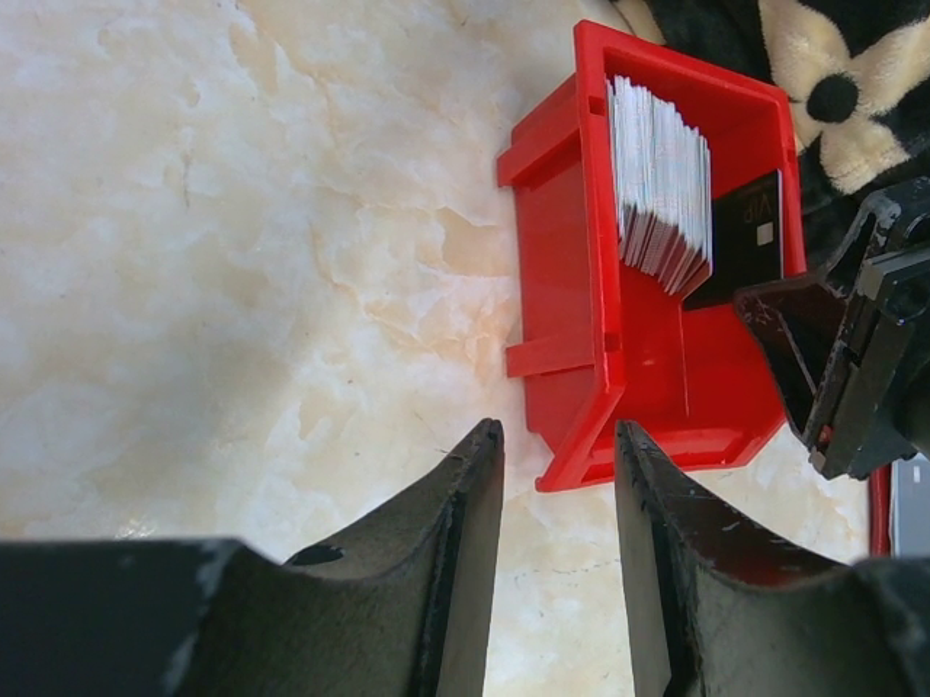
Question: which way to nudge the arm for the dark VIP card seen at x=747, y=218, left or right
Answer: Easy: right.

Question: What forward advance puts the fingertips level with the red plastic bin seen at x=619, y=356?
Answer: Around 6.1 cm to go.

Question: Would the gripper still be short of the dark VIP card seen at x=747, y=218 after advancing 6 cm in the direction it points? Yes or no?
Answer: Yes.

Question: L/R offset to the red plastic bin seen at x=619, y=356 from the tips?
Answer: About 2.3 cm right, I think.

